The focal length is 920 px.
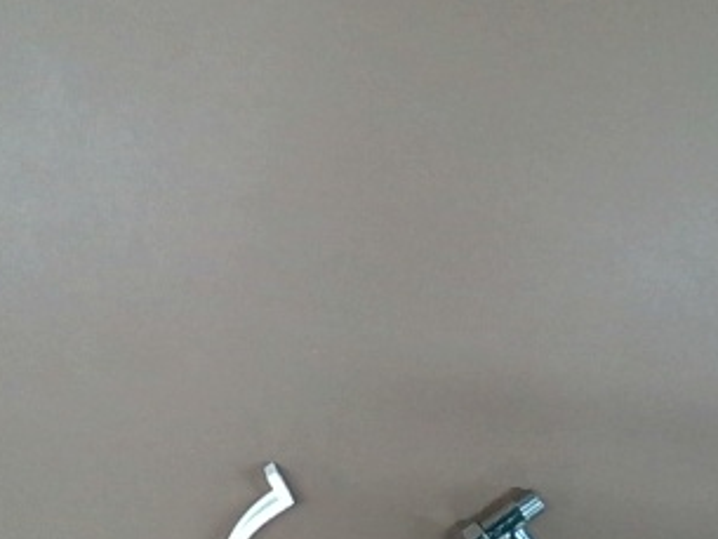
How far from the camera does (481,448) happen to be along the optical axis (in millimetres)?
636

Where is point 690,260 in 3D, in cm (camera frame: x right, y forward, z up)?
(23.3, 65.1, 0.6)

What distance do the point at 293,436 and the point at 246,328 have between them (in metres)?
0.082

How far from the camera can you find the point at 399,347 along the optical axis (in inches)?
24.83

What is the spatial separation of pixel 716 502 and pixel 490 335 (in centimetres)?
20.7

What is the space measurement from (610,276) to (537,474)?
148 millimetres

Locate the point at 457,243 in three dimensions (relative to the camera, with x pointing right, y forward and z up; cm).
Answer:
(6.8, 63.5, 1.7)

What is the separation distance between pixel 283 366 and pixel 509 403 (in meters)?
0.160

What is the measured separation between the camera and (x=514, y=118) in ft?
2.097

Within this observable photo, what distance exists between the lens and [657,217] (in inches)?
25.54

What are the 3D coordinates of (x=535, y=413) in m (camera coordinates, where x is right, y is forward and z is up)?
(0.124, 0.640, -0.101)

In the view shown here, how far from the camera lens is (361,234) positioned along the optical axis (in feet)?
2.062

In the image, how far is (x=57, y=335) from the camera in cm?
60.8

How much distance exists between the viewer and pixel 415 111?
0.633m

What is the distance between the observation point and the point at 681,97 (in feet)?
2.135

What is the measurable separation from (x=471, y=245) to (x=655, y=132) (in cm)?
15.1

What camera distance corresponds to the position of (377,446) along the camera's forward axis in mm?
629

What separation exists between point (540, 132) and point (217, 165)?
222mm
